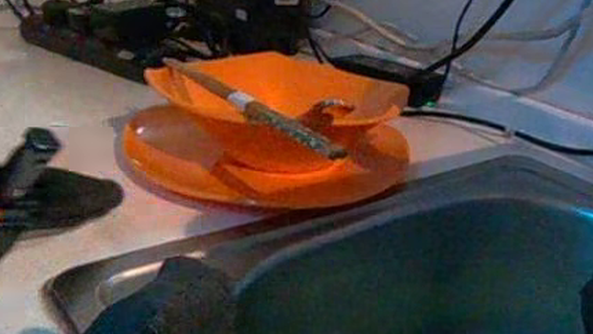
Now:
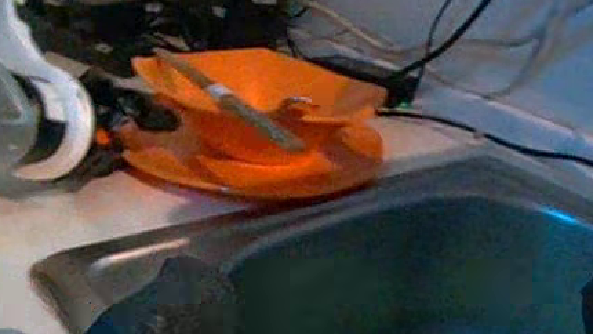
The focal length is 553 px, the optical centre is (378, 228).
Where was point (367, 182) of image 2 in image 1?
[393, 187]
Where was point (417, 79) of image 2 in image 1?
[443, 76]
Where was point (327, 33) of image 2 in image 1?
[350, 32]
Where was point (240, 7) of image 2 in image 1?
[263, 9]
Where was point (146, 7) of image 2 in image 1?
[169, 13]
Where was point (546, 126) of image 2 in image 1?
[580, 122]
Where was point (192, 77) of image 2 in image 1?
[209, 86]
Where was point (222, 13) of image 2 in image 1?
[244, 15]
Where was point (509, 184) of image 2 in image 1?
[542, 184]
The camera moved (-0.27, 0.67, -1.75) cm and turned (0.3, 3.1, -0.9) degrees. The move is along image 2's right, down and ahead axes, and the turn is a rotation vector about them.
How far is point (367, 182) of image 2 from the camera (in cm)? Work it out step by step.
Match in image 1: (393, 187)
Lens distortion: small
Corrected for the turn = (393, 187) rotated by (-0.3, -3.1, 0.9) degrees = (364, 190)
Parallax in y = 190 − 182 = 8 px, too small to triangulate
Depth by eye ≈ 45.2 cm
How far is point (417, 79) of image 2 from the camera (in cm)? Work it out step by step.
Match in image 1: (443, 76)
Lens distortion: small
Corrected for the turn = (443, 76) rotated by (-0.3, -3.1, 0.9) degrees = (415, 81)
Parallax in x = 415 − 417 = -2 px, too small to triangulate
Depth by eye ≈ 64.2 cm
